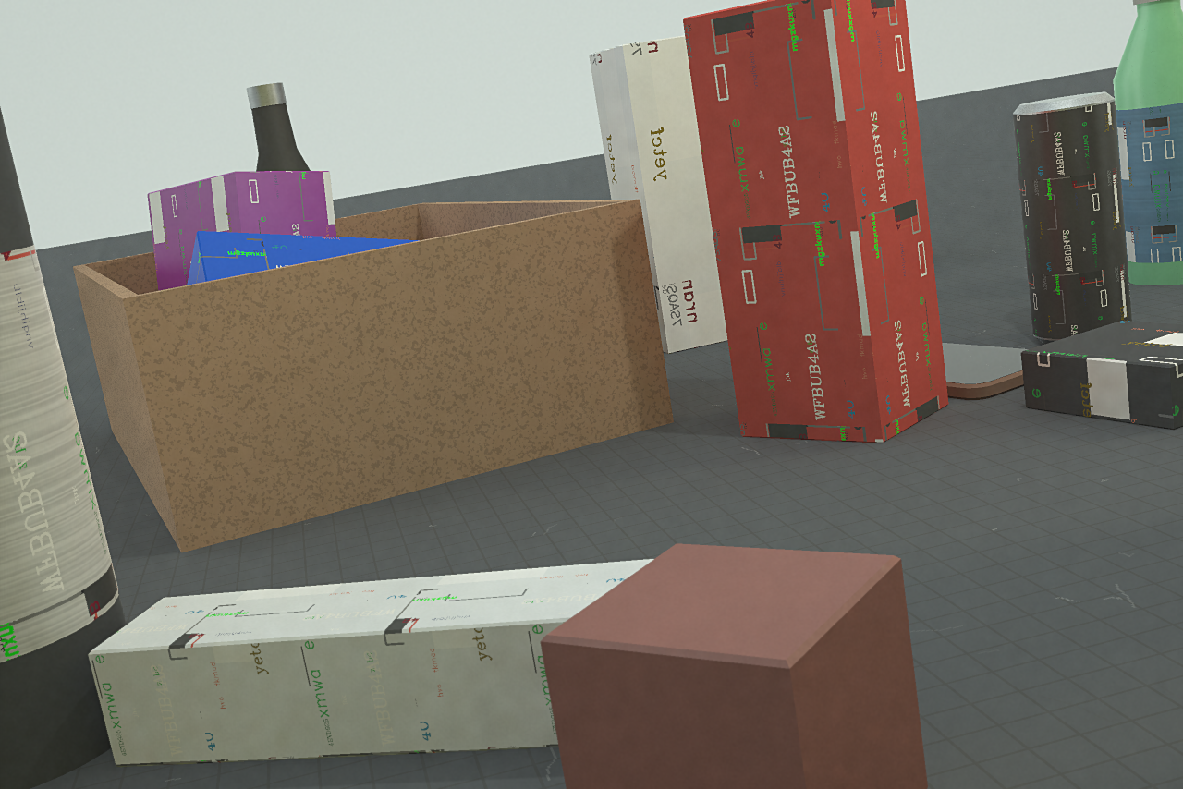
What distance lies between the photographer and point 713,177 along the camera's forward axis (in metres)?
0.638

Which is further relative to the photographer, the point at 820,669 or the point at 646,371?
the point at 646,371

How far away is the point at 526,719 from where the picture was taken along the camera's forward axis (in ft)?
1.215

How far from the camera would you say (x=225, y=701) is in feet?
1.278

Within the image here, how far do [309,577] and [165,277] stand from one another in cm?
39.4

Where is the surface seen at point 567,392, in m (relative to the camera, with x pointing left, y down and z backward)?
(0.012, -0.001, -0.694)

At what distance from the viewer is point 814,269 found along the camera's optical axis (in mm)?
615

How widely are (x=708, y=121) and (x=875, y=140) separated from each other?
7.9cm

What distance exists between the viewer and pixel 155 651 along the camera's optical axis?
39.1cm

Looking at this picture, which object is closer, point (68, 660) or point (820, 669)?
point (820, 669)

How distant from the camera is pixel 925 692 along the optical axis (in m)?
0.368

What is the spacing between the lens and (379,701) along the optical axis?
37.9cm

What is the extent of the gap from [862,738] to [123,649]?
222mm

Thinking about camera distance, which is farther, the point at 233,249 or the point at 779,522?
the point at 233,249

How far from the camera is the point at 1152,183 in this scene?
0.864 meters

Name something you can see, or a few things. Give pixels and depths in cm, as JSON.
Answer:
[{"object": "can", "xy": [1072, 214], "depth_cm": 72.6}]

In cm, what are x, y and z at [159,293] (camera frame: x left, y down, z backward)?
(19.4, -4.6, -60.6)

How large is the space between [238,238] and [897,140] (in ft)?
1.137
